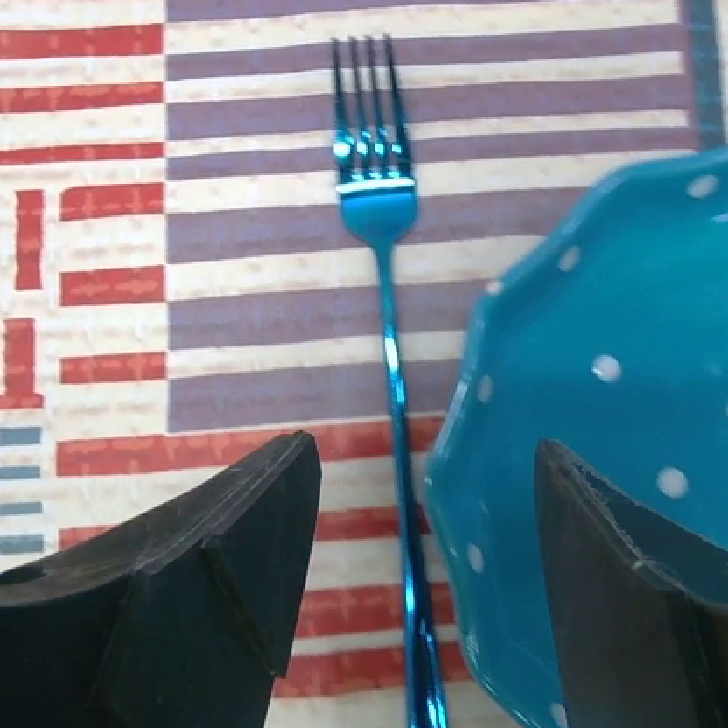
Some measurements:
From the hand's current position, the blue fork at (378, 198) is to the left.
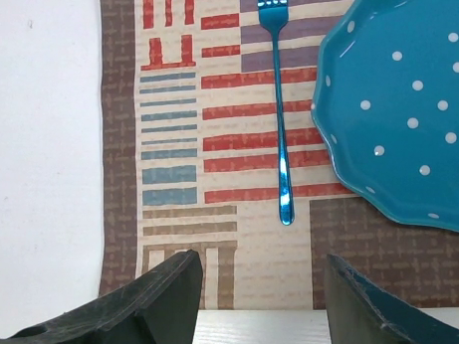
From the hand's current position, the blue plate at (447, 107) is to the right.
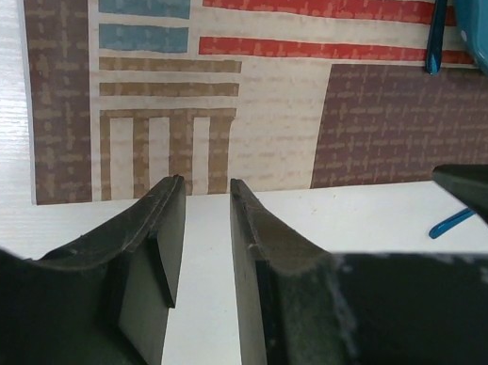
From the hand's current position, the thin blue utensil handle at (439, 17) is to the right.
